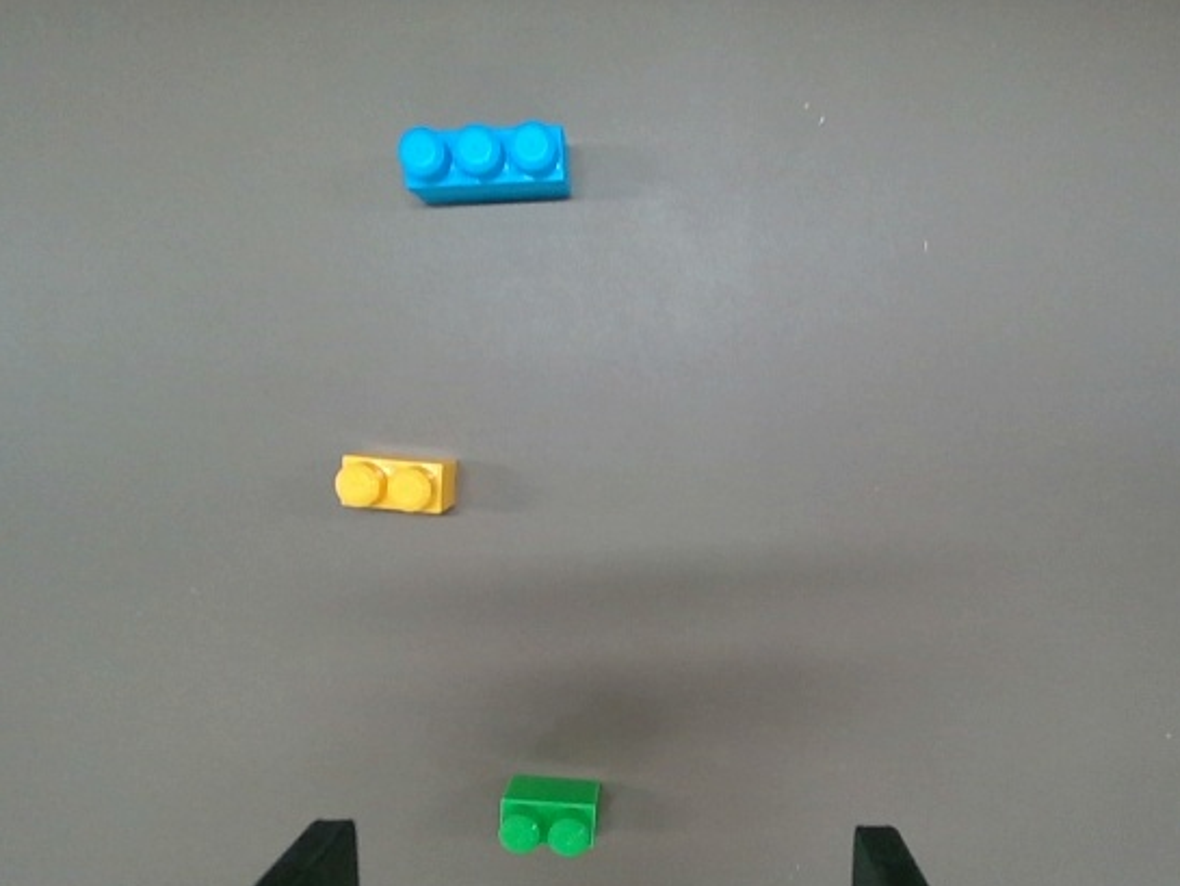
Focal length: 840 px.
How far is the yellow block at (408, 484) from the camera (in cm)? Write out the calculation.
Actual span ≈ 6.9 cm
Edge pixels: (336, 481), (453, 487)
Span in the image = √((453 − 336)² + (487 − 481)²) = 117 px
Distance = focal length × actual span ÷ span in the image = 840 × 6.9 ÷ 117 = 49.5 cm
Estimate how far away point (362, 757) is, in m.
0.583
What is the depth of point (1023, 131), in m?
0.523
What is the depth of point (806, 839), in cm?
59.5
